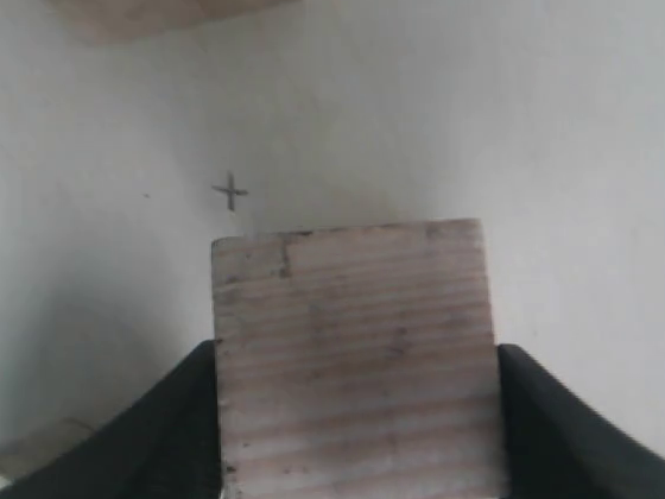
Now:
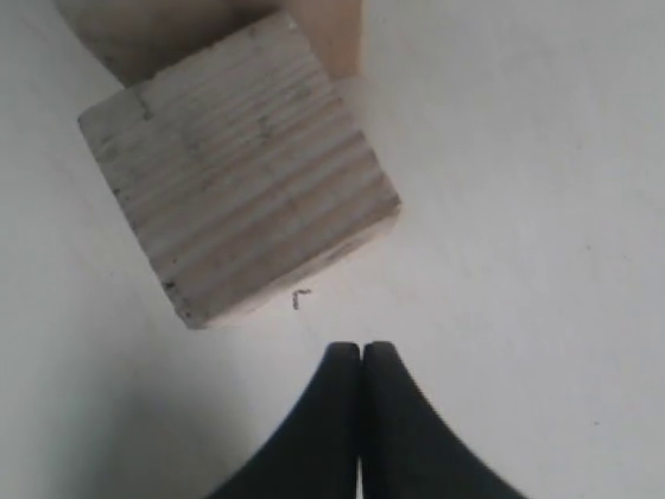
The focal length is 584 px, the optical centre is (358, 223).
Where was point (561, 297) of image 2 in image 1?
[496, 200]
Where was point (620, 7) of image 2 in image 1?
out of view
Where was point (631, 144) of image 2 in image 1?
[576, 49]
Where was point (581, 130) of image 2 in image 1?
[527, 32]
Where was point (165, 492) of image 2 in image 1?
[81, 380]
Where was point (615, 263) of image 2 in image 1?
[553, 168]
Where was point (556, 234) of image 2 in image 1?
[495, 137]
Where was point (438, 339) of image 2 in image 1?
hidden
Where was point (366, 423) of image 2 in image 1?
on the gripper
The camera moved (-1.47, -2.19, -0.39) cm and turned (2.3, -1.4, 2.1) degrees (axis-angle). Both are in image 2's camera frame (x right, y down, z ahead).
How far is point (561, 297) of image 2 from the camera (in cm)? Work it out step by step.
Same point in image 1: (496, 200)
Lens distortion: small
Corrected for the turn = (496, 200) rotated by (-2.3, 1.4, -2.1) degrees = (511, 218)
Shift in y = 218 − 297 = -79 px
Pixels from centre = 218 − 223 = -5 px
Depth = (focal length × move down − pixels from centre × move ahead) ÷ shift = (584 × (-2.19) − (-5) × (-0.39)) ÷ (-79) = (-1278.96 − 1.95) ÷ (-79) = -1280.91 ÷ (-79) = 16.2 cm
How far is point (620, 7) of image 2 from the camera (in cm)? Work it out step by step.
Same point in image 1: out of view, so can't triangulate
Depth by eye ≈ 17.5 cm
